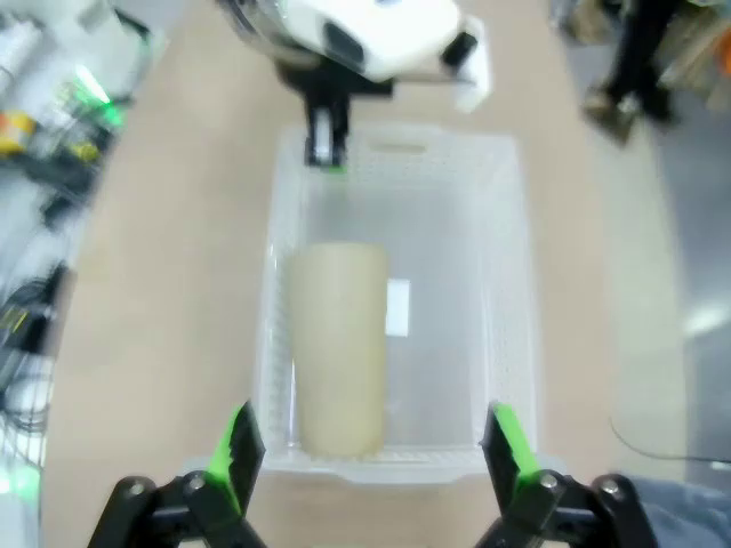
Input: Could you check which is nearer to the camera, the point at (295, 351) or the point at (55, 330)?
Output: The point at (295, 351) is the nearer one.
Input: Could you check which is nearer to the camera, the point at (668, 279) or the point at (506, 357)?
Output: The point at (506, 357) is the nearer one.
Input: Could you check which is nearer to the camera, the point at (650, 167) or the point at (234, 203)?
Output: The point at (234, 203) is the nearer one.
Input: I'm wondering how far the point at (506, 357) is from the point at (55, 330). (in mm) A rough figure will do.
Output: About 606 millimetres, straight-line.
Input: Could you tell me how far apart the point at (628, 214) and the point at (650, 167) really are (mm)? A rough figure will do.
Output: The distance is about 342 millimetres.
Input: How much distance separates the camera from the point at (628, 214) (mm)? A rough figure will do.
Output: Roughly 1451 millimetres.
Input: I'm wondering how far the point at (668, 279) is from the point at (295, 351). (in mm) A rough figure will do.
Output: 1662 millimetres
